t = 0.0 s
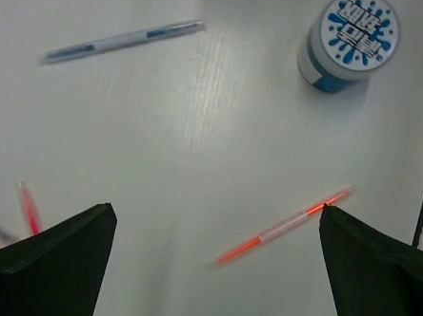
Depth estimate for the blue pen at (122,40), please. 34.4 cm
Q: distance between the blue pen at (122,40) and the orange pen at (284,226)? 22.4 cm
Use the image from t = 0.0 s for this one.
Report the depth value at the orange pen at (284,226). 33.7 cm
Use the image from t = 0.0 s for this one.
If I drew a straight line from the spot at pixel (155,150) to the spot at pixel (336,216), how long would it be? 23.6 cm
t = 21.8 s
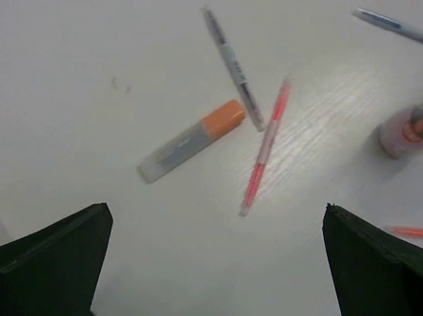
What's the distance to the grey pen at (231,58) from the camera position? 39.9 cm
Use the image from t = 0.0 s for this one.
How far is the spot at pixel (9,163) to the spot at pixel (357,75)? 30.7 cm
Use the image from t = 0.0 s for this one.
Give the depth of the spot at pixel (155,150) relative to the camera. 34.2 cm
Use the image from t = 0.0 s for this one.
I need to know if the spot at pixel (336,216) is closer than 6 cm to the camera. no
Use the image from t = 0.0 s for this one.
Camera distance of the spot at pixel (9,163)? 34.4 cm
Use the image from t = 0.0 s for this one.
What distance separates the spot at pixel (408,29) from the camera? 34.1 cm
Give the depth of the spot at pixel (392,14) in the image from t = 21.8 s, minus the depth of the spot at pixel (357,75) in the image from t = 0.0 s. 13.3 cm
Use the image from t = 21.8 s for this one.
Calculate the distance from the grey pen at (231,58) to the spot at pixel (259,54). 3.2 cm
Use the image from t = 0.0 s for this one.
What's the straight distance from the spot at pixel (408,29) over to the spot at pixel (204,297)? 31.3 cm
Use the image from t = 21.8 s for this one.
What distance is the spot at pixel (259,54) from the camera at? 40.2 cm
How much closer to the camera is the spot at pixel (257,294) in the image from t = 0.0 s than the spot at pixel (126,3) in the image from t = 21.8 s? 7.9 cm
